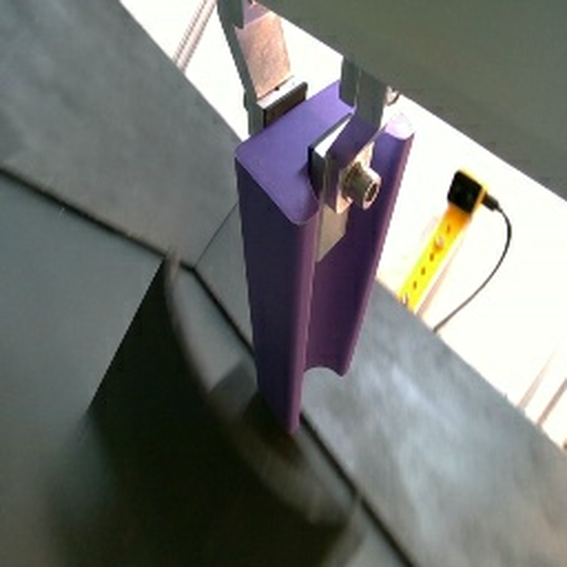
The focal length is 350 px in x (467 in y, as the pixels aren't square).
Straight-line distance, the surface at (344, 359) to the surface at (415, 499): 17.8 cm.
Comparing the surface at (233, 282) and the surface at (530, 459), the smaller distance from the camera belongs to the surface at (530, 459).
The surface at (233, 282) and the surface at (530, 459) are 36.0 cm apart.
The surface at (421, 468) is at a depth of 33.3 cm.
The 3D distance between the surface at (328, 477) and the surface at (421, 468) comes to 9.4 cm.
